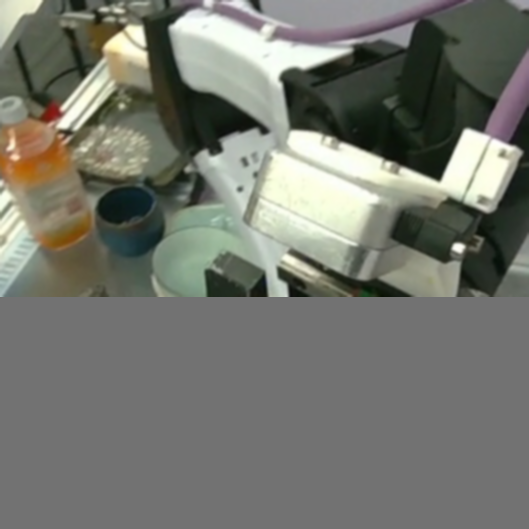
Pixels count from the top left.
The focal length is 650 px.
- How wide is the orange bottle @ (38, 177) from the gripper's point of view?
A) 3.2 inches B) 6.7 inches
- A) 3.2 inches
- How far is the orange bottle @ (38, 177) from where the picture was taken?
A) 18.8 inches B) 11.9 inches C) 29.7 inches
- C) 29.7 inches
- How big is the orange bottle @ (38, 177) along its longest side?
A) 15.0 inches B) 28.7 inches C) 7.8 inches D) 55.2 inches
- C) 7.8 inches
